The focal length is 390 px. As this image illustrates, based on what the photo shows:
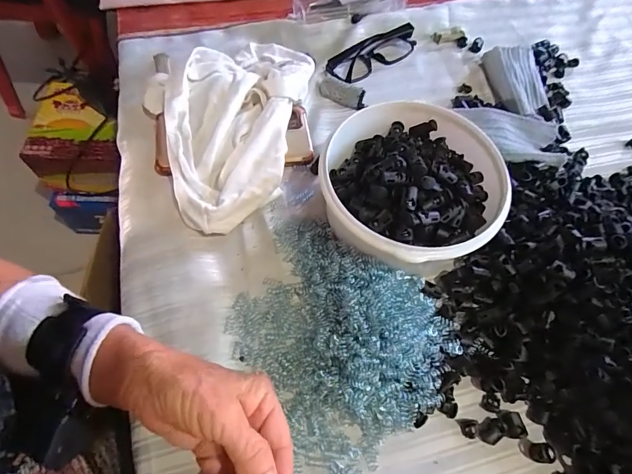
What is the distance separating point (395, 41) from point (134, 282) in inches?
17.28

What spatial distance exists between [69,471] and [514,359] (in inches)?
13.90

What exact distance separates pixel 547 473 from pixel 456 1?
60.2 centimetres

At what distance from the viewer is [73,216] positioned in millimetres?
827

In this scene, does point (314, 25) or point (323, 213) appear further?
point (314, 25)

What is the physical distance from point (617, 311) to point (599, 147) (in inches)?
9.41

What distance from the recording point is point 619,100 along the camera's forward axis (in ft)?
1.636

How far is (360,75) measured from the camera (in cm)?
50.6

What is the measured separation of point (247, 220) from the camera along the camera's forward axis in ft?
1.272

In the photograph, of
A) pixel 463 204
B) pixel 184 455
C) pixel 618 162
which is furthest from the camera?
pixel 618 162

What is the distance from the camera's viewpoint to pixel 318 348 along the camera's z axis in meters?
0.318

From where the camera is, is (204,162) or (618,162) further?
(618,162)

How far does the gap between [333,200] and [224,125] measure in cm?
15.3

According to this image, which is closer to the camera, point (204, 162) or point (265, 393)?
point (265, 393)

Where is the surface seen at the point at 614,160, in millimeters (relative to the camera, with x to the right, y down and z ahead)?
(341, -88, 447)

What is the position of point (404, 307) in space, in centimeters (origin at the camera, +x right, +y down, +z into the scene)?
(7.4, 5.9, 32.5)

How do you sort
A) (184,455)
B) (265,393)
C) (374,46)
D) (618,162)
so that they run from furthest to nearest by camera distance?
(374,46), (618,162), (184,455), (265,393)

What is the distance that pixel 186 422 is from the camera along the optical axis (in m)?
0.227

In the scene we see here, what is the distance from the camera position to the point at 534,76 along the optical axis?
47.5 centimetres

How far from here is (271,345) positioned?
0.328 metres

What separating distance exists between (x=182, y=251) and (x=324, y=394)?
0.597 feet

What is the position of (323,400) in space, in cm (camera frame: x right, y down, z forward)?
(0.5, 12.8, 30.1)

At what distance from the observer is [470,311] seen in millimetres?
348
